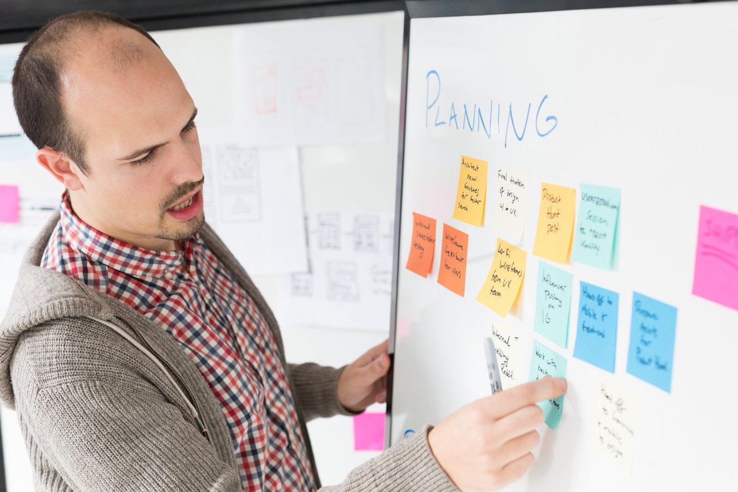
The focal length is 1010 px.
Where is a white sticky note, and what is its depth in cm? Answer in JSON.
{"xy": [616, 424], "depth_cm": 89.7}
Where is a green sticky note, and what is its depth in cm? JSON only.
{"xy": [553, 304], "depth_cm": 97.1}
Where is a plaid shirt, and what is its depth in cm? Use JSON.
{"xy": [203, 337], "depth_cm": 117.6}
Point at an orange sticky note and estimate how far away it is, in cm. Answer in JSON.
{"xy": [555, 222], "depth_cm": 95.2}
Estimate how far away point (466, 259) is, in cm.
112.0
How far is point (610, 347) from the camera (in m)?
0.902
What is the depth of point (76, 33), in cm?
108.6
